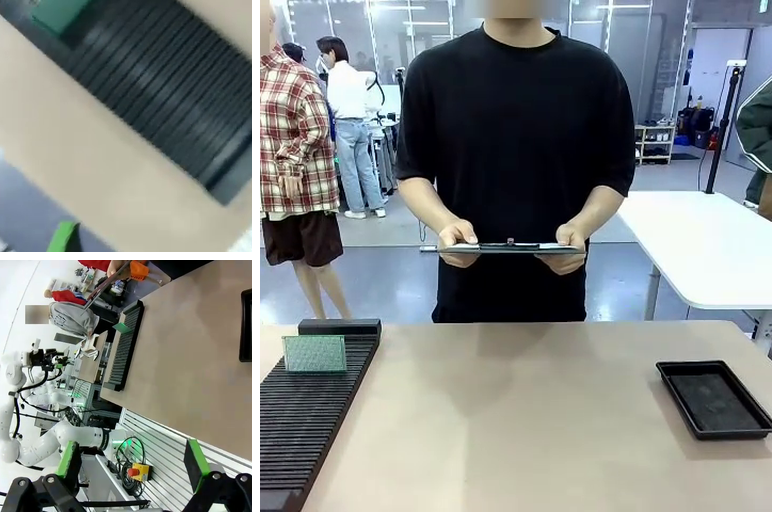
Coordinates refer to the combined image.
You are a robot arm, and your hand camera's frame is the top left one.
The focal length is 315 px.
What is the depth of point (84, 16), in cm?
40.3
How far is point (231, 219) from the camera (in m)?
0.444
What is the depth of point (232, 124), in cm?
41.0
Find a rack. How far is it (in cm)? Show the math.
Pixel: (171, 90)
Endpoints: (100, 101), (181, 4)
Span in pixels = √((181 - 100)² + (101 - 4)²) = 126 px
Physical span ≈ 17.1 cm
Distance from the camera = focal length · physical span / span in pixels = 315 · 17.1 / 126 = 42.8 cm
